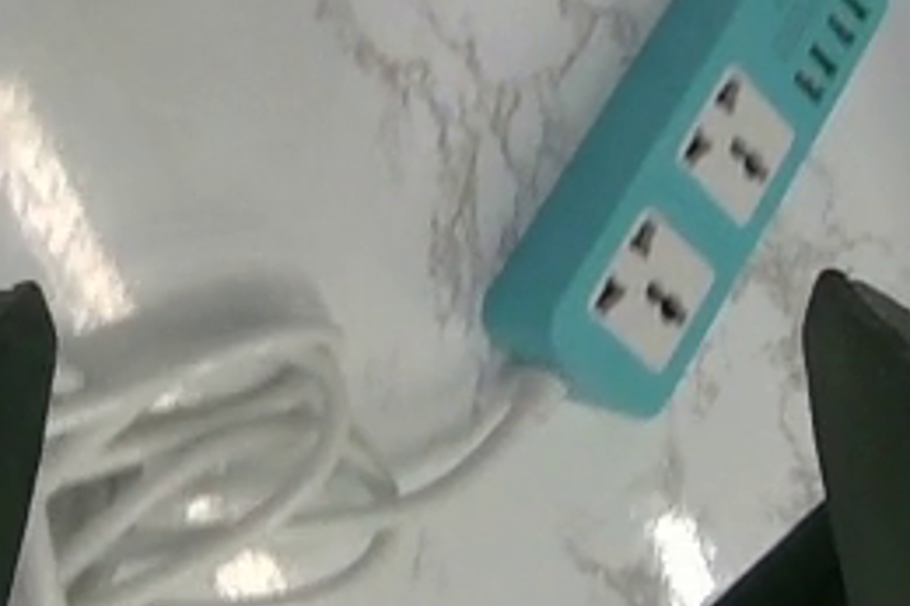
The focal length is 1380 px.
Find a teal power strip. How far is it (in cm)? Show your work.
Pixel: (635, 253)
Opposite edges: (610, 96), (779, 202)
Size in pixels = √((779 − 610)² + (202 − 96)²) = 199 px
Physical size ≈ 5.7 cm
Depth = focal length × physical size / size in pixels = 1380 × 5.7 / 199 = 39.5 cm
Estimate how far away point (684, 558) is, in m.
0.42
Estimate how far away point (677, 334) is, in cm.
37.6
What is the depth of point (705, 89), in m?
0.38
